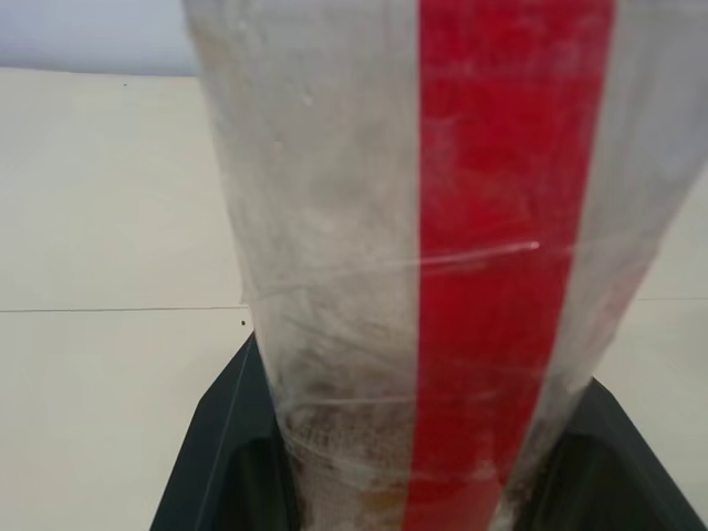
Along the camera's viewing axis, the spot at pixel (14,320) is 18 centimeters out.
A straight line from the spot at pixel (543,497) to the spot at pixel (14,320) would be 21 centimeters long.
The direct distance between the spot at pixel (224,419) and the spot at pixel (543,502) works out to 5 centimeters.
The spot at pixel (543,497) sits 7 centimeters from the camera.
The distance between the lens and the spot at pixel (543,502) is 7 centimeters.
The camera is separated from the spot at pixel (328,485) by 6 centimeters.
